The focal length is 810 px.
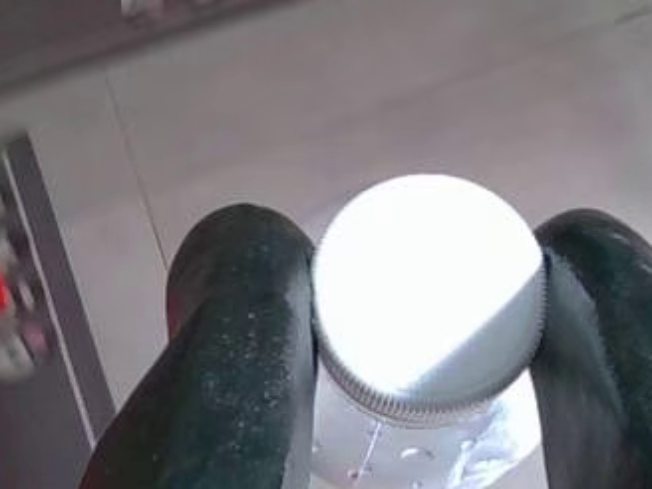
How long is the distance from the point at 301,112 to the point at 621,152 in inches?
12.80

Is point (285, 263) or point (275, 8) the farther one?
point (275, 8)

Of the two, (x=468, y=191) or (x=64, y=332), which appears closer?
(x=468, y=191)

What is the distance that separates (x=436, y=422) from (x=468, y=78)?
2.514ft

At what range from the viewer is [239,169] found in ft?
2.672

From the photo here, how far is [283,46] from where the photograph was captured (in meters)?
0.845

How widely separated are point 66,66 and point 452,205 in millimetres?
838

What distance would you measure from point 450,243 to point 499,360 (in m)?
0.015

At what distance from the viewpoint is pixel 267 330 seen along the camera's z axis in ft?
0.246

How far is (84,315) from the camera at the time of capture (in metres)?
0.774

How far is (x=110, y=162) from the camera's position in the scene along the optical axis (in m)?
0.827

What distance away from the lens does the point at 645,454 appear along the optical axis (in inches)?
2.35

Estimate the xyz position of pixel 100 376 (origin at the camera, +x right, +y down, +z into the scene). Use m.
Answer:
(-0.207, 0.121, 0.755)

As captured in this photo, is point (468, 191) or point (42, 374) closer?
point (468, 191)

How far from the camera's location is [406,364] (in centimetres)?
8.8

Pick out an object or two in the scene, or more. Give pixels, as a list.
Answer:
- clear bottle (426, 422)

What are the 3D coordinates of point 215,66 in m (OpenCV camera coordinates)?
(-0.115, -0.187, 0.844)

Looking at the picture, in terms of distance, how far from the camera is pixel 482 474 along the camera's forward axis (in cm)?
11.6
